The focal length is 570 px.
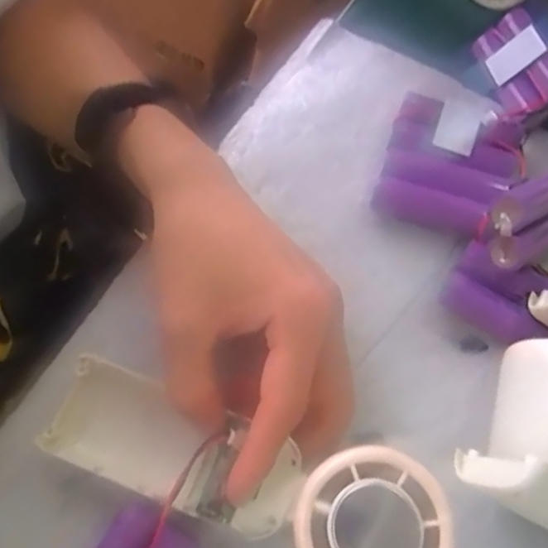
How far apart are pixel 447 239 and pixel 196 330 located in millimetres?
141

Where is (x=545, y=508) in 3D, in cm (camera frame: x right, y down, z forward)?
(9.7, 8.4, 20.5)

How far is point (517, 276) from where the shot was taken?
0.892ft

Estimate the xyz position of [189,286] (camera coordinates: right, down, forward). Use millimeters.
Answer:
(-34, 5, 227)

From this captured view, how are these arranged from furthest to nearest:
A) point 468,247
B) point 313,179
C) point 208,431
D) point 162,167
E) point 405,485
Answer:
point 313,179
point 468,247
point 162,167
point 208,431
point 405,485

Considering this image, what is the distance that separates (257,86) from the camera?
0.736m

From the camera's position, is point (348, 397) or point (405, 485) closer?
point (405, 485)

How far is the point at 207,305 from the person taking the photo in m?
0.221

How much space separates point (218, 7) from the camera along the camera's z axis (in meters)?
0.779

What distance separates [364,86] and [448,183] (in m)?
0.081

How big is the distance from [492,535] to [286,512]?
3.69 inches

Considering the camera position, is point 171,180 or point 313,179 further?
point 313,179

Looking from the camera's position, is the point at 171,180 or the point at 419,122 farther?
the point at 419,122

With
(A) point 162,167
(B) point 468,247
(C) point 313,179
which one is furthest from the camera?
(C) point 313,179

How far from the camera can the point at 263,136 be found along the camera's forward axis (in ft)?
1.054

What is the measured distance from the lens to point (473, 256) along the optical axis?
283 mm

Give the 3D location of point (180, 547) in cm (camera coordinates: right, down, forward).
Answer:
(-3.8, 11.1, 23.3)

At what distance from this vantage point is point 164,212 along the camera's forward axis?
0.246 meters

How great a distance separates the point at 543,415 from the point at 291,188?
6.48 inches

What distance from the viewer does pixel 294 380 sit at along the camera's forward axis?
8.53 inches

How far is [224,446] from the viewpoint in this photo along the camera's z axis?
23.5 cm

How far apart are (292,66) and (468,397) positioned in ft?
0.695

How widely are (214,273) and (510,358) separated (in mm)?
135
